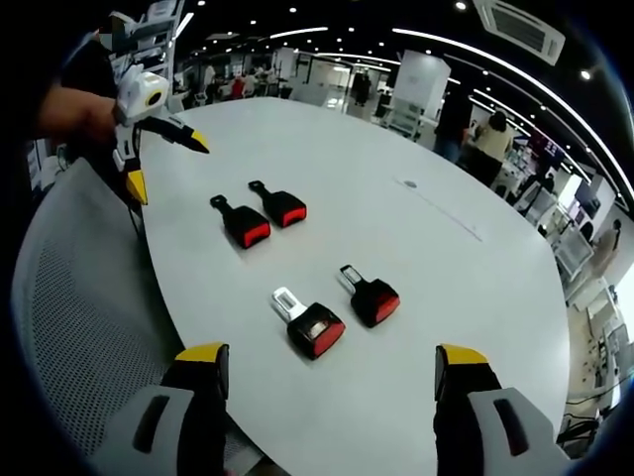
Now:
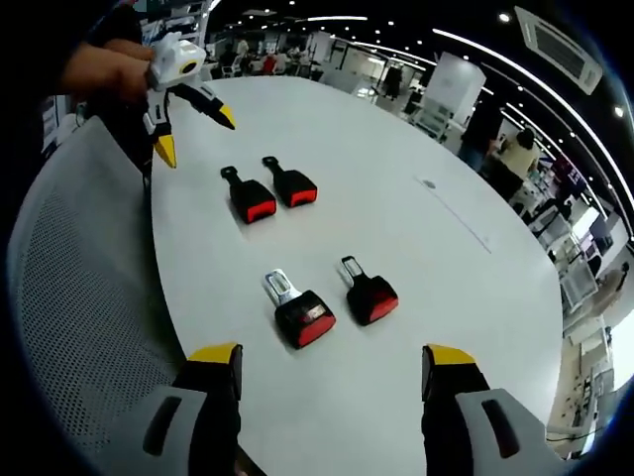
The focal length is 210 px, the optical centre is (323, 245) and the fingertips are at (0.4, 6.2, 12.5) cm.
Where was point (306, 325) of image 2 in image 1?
[318, 336]
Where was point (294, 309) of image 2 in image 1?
[305, 322]
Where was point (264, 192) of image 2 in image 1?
[257, 216]
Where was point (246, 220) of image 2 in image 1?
[243, 245]
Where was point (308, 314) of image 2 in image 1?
[319, 325]
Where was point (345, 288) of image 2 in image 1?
[347, 295]
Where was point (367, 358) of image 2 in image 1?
[379, 358]
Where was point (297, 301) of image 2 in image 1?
[306, 315]
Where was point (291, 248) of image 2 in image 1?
[291, 266]
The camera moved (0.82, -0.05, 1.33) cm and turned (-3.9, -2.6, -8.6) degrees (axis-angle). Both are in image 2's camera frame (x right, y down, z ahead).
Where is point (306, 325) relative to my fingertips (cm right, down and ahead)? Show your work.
Match in image 1: (318, 336)
Lens distortion: small
With the camera's turn undone = (318, 336) rotated by (3.9, 2.6, 8.6) degrees = (315, 318)
Parallax in x = 315 − 306 = 9 px, too small to triangulate
Estimated depth ≈ 19.3 cm
Right of the camera ≈ -1.6 cm
Down from the camera ≈ 7.8 cm
From the fingertips = (right, down, depth) − fingertips = (-1.6, 7.8, 19.3) − (0.4, 6.2, 12.5) = (-2.0, 1.6, 6.8) cm
Between the fingers? no
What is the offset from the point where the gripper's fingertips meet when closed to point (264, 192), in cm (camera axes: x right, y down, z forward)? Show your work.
Match in image 1: (257, 216)
Lens distortion: small
With the camera's turn undone = (257, 216) rotated by (3.9, 2.6, 8.6) degrees = (273, 193)
Parallax in x = 273 − 264 = 9 px, too small to triangulate
Estimated depth ≈ 28.9 cm
Right of the camera ≈ -8.4 cm
Down from the camera ≈ -7.6 cm
From the fingertips = (right, down, depth) − fingertips = (-8.4, -7.6, 28.9) − (0.4, 6.2, 12.5) = (-8.8, -13.8, 16.4) cm
Between the fingers? no
